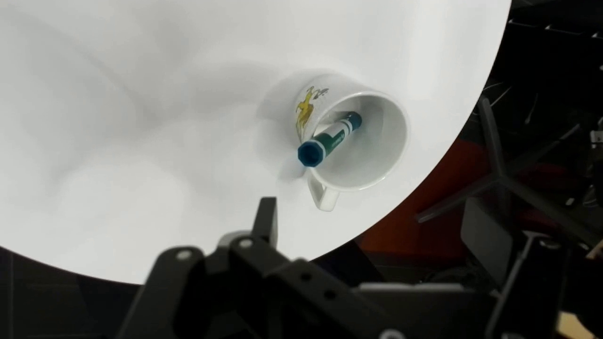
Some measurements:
Give me the range from the camera to point [373, 217].
47.2 cm.

Give me the range from the camera to the green marker at [332, 139].
28.3 cm.

Give me the range from the camera to point [13, 42].
26.4 cm.

Give me the range from the camera to point [363, 205].
45.6 cm.

